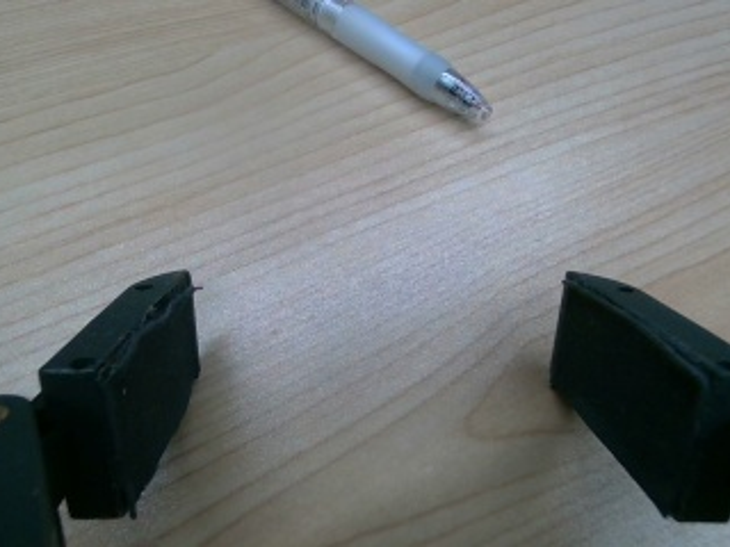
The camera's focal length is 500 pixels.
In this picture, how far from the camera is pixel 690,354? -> 6.6 cm
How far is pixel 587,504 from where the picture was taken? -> 9.6 cm
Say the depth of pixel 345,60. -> 15.2 cm
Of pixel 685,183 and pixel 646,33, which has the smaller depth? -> Pixel 685,183
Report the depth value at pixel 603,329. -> 8.0 cm
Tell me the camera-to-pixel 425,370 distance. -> 10.6 cm
